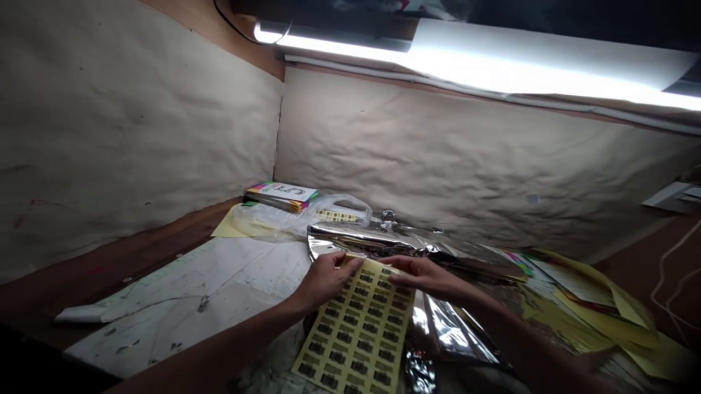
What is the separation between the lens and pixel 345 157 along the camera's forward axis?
1.919 ft

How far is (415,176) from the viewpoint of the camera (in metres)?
0.57

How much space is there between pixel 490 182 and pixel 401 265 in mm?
458

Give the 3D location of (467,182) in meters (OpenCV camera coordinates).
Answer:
(0.392, -0.061, 0.538)

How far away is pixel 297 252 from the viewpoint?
42.8 cm

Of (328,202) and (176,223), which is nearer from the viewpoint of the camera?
(176,223)

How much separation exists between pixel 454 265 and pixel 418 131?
19.95 inches

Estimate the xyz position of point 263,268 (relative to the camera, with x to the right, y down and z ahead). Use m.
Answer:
(-0.169, 0.204, 0.366)

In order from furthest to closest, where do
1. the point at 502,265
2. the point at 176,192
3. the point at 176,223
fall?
the point at 502,265
the point at 176,223
the point at 176,192

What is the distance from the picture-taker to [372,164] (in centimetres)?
57.4

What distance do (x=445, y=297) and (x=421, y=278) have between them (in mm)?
42

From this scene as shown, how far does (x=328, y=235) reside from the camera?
0.45m

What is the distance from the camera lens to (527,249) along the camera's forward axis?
2.029ft

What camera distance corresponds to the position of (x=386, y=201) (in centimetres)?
64.2

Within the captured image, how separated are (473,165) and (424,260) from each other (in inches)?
16.47

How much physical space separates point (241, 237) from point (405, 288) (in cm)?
40.2

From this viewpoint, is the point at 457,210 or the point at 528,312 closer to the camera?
the point at 528,312

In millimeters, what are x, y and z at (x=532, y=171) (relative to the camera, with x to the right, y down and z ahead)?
(536, -94, 484)

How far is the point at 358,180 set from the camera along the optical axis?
62.1 centimetres

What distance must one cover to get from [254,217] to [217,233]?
0.10 meters

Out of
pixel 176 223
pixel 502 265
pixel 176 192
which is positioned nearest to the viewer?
pixel 176 192

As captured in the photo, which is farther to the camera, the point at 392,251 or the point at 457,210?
the point at 457,210

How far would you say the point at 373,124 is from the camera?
1.696 feet
